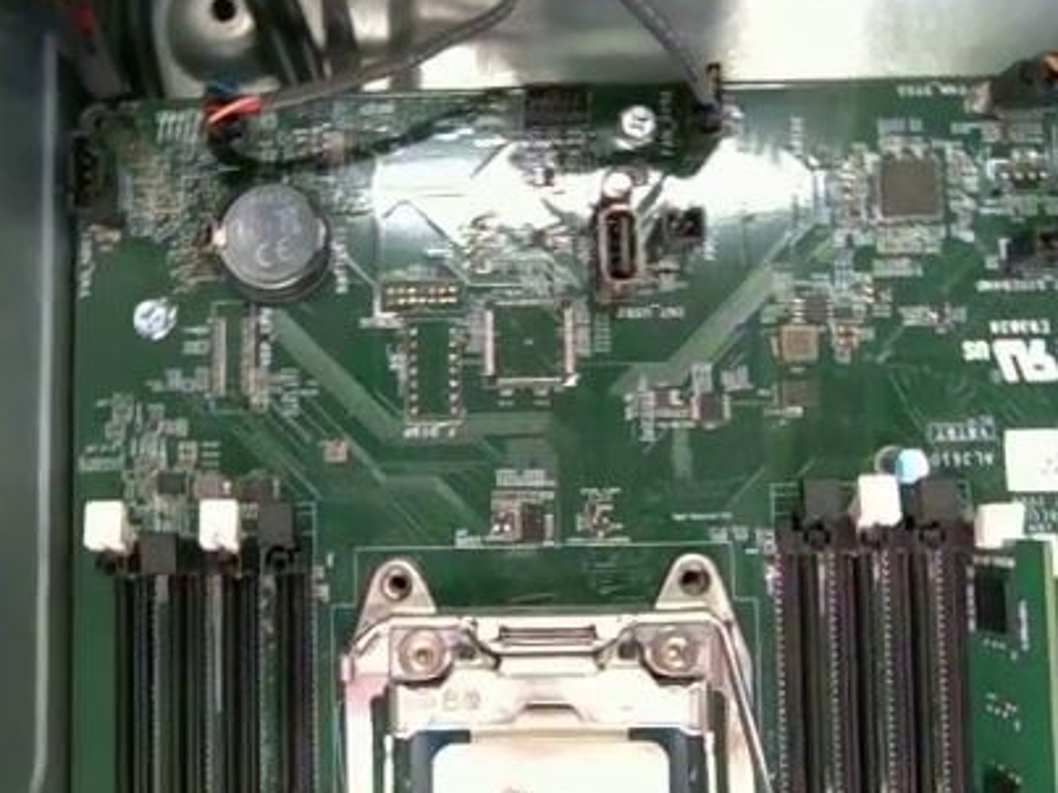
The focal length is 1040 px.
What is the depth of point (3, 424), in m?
0.181
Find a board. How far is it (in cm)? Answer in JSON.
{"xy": [526, 395], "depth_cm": 19.9}
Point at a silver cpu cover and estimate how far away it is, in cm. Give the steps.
Pixel: (497, 723)
Edges: (347, 778), (751, 771)
Apparent span = √((751 - 347)² + (778 - 771)²) = 404 px
True span ≈ 7.5 cm
Depth = focal length × true span / apparent span = 1040 × 7.5 / 404 = 19.3 cm
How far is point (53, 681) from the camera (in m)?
0.193
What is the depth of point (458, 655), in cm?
19.2
